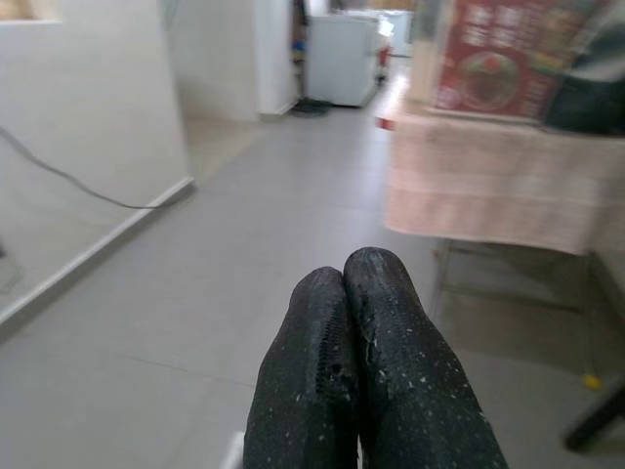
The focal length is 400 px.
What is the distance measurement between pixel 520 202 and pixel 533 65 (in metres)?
0.226

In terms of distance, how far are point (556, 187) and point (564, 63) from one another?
0.644 feet

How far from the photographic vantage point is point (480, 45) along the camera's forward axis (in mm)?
623

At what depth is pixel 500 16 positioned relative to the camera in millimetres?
595

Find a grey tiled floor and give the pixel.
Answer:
[244, 273]

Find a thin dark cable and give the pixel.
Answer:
[73, 181]

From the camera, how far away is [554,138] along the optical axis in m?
0.633

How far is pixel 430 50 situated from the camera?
71.6 centimetres

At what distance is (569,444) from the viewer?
3.103 ft

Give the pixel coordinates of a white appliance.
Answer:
(342, 54)

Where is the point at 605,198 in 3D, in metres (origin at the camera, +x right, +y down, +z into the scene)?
(0.487, -0.053, 0.660)

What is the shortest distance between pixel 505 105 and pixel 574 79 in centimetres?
9.8

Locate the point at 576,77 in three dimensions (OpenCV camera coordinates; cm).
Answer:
(40.0, -23.2, 60.3)

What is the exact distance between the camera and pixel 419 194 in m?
0.754

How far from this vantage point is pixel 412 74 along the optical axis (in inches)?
30.81

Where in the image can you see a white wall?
[88, 107]

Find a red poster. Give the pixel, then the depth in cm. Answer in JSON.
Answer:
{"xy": [498, 60], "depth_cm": 62.8}

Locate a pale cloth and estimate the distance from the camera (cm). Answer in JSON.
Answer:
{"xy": [488, 194], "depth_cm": 71.5}

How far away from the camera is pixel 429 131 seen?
68.3cm

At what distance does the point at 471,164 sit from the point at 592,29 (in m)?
0.246
